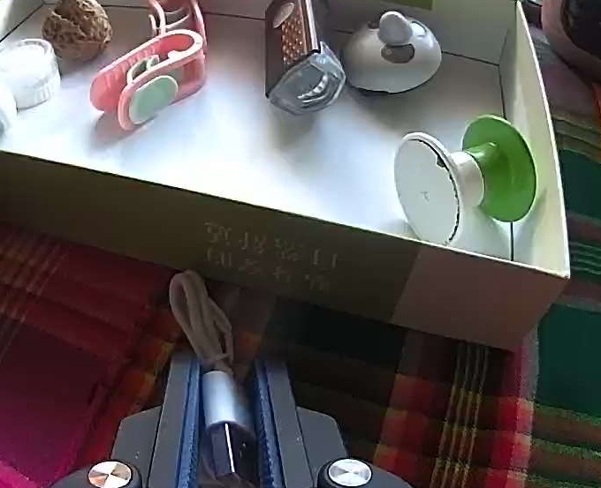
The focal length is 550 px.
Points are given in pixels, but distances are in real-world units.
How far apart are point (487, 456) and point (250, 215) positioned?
0.08 metres

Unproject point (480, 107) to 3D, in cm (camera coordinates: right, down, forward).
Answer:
(7.3, -5.4, 20.5)

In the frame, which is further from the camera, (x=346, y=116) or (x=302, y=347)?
(x=346, y=116)

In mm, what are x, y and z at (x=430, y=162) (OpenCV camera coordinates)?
(35, -21, 142)

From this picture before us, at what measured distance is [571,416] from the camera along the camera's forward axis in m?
0.13

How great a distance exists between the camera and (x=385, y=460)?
0.12 metres

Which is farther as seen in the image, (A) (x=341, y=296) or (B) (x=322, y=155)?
(B) (x=322, y=155)

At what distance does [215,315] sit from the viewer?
13.7 cm

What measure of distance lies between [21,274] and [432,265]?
0.379 ft

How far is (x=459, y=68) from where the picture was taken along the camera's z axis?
0.22 m

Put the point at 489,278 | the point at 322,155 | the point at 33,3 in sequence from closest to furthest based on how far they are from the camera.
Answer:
the point at 489,278
the point at 322,155
the point at 33,3

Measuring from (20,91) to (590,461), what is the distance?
23.0 centimetres

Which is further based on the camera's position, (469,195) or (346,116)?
(346,116)

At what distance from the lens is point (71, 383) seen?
0.419 feet

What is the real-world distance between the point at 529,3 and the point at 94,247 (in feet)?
0.87

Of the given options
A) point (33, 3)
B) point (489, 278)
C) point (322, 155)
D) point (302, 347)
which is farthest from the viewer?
point (33, 3)

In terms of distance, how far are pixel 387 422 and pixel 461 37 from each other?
0.17 m

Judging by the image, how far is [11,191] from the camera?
13.9 cm

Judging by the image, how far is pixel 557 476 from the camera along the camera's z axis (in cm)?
12.0

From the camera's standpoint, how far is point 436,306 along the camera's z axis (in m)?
0.13

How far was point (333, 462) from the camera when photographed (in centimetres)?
8.2

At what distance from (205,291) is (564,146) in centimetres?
15.3

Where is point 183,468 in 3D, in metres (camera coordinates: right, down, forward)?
(-0.018, 0.037, 0.082)
